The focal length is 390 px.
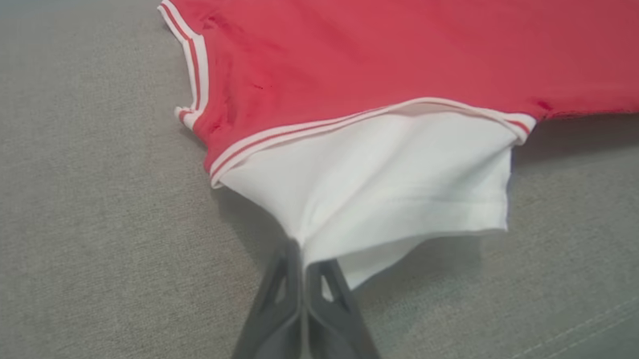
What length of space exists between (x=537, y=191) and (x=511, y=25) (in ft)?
0.511

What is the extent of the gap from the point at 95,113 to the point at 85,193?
0.065m

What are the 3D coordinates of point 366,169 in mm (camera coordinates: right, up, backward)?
(16, 3, -143)

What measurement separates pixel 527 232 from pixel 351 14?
8.31 inches

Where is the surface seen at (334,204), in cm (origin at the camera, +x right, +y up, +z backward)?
(0.5, -0.8, -12.7)

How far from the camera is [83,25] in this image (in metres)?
0.339

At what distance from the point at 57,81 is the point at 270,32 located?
6.06 inches

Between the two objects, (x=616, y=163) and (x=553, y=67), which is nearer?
(x=616, y=163)

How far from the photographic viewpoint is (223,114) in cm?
23.4

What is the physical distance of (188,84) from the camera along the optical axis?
0.270m

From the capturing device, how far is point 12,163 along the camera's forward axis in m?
0.225

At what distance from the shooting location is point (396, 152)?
0.154 m

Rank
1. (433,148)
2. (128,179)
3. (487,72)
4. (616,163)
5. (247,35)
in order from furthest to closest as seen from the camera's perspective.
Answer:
(247,35) > (487,72) > (616,163) > (128,179) > (433,148)

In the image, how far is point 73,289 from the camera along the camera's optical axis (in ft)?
0.585

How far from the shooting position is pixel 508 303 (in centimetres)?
19.0

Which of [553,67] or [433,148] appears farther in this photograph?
[553,67]

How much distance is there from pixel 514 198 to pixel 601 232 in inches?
1.95

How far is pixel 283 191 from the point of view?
0.142 m

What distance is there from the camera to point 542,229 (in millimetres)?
211

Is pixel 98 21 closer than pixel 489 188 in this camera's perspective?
No

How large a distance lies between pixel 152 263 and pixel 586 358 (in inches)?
8.62

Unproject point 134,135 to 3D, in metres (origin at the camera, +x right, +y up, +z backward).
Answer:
(-0.111, 0.026, -0.238)

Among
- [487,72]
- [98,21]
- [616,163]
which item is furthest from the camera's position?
[98,21]
